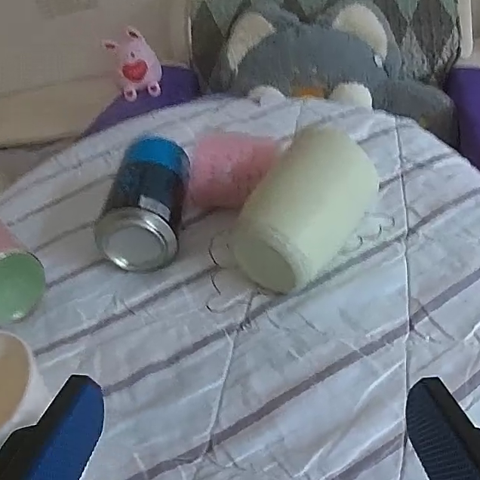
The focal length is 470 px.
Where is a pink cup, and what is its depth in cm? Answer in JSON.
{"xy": [229, 165], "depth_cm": 36.0}
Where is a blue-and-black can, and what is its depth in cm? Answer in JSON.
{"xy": [137, 226], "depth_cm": 32.5}
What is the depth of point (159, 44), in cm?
118.6
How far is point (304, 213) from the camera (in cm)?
28.9
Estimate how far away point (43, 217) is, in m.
0.435
